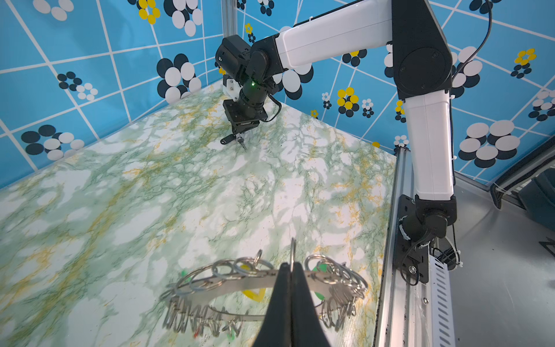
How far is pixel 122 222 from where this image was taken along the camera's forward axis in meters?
0.36

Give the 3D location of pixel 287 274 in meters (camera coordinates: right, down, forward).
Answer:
(-0.001, 0.045, 0.082)

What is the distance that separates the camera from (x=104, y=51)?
438 millimetres

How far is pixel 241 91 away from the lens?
436mm

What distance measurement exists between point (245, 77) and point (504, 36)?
60.3 cm

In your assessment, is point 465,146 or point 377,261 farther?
point 465,146

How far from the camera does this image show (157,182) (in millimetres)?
428

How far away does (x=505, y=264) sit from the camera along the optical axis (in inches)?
17.90

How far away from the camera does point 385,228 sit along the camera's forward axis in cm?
46.3

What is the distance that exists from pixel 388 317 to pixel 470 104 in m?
0.56

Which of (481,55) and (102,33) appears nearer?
(102,33)

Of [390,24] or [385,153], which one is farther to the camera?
[385,153]

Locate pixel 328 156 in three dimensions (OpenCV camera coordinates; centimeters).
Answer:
(11.9, -1.5, 59.0)

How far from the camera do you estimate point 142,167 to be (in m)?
0.45

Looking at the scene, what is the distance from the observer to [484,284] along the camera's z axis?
41.5cm

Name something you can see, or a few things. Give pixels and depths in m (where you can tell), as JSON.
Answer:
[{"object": "black tag", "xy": [228, 139], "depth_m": 0.549}, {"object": "grey disc", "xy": [228, 283]}]

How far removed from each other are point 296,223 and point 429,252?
12.08 inches

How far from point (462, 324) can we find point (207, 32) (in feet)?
3.16
